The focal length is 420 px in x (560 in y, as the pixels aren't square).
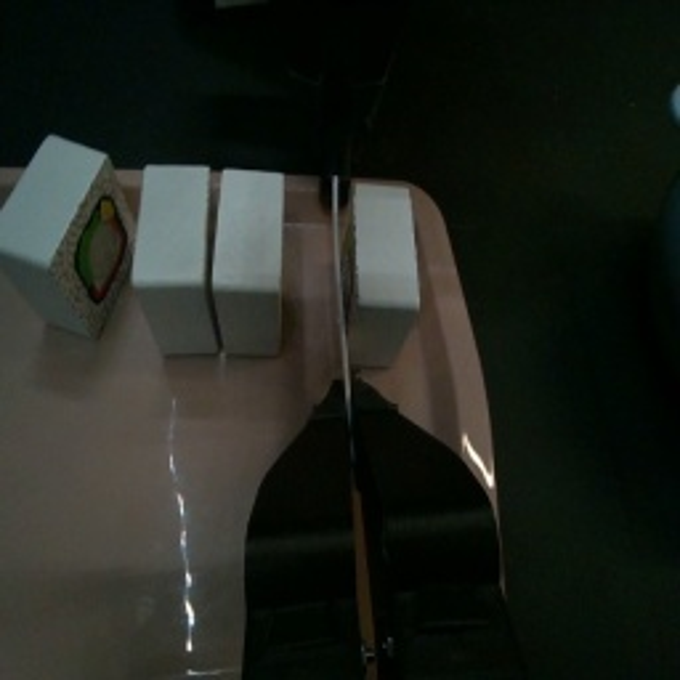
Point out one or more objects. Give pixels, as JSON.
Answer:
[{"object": "board", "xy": [160, 452]}]

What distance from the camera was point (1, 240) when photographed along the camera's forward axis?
0.144m
